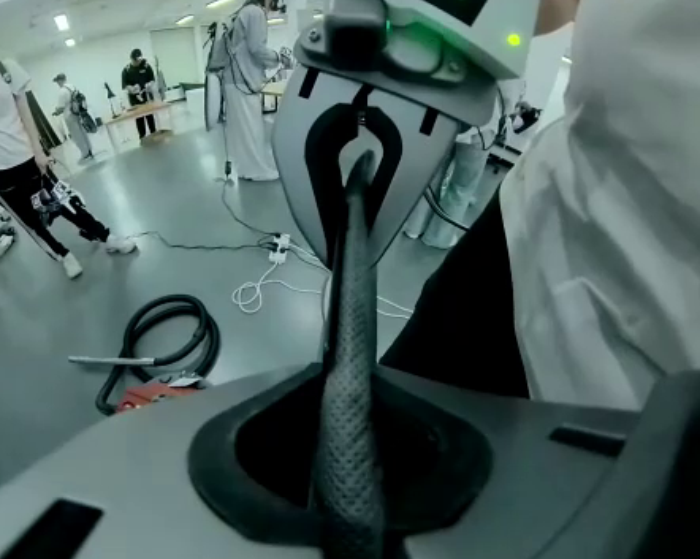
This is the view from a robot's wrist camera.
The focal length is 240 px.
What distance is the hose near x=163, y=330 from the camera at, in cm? 91.8 centimeters.
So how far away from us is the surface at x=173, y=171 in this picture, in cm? 184.5 centimeters.
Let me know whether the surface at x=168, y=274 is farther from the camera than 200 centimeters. No.
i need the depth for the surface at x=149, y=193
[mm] 1563 millimeters.
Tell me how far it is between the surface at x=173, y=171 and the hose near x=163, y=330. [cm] 182.0 centimeters.
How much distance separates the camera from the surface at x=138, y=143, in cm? 230.8 centimeters.
